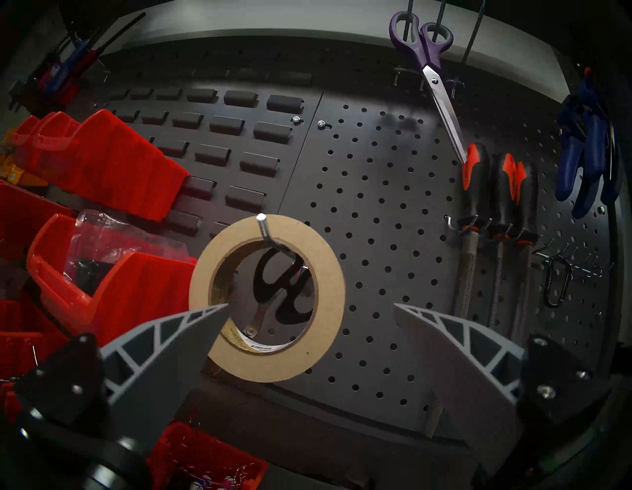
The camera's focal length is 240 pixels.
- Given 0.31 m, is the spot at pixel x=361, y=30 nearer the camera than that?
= no
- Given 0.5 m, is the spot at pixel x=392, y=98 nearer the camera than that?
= yes
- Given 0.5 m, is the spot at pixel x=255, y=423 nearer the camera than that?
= yes
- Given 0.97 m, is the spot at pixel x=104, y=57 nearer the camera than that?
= yes
